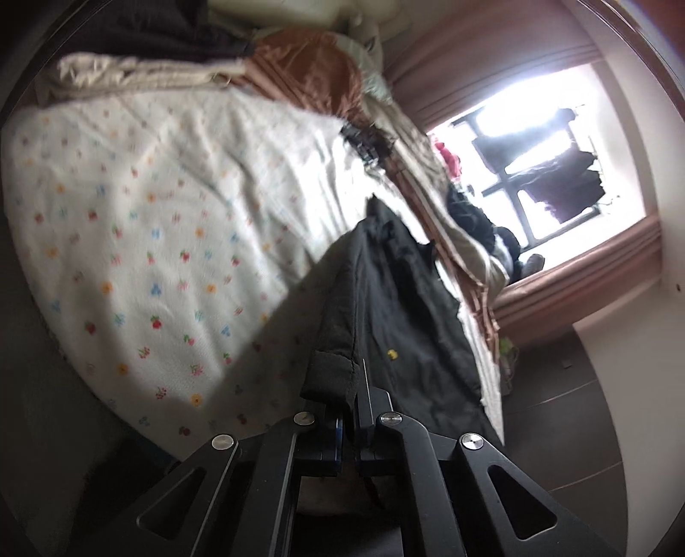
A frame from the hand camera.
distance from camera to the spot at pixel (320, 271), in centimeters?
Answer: 27.1 cm
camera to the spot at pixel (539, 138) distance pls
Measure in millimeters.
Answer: 1306 mm
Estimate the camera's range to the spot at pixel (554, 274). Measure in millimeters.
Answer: 1425 mm
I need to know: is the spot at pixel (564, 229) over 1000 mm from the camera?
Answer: yes
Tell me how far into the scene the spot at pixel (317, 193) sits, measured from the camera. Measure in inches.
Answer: 13.9 in
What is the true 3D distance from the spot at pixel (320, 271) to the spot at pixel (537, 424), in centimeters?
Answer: 190.2 cm
